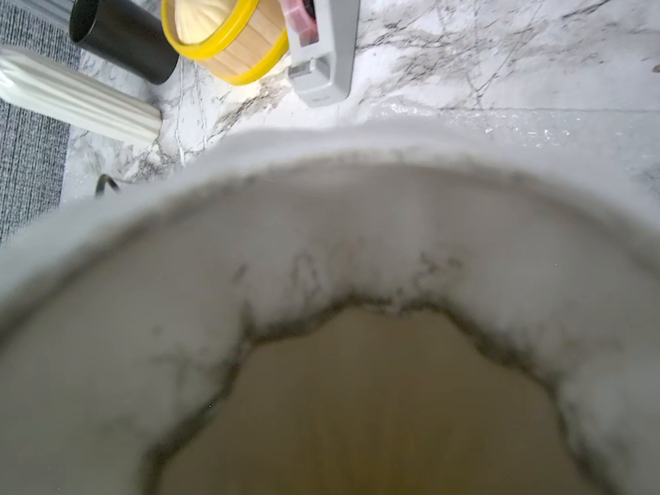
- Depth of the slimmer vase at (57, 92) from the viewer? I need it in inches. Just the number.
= 16.8
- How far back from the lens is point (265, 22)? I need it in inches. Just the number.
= 13.9
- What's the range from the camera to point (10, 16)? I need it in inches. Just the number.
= 26.1
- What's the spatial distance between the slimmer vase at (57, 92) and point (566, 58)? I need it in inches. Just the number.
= 20.4
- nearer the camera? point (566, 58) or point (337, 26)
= point (566, 58)
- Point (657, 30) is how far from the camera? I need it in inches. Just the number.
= 7.4
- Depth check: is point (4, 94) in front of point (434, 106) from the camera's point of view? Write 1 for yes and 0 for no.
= 0
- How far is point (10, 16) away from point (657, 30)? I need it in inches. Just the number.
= 36.3
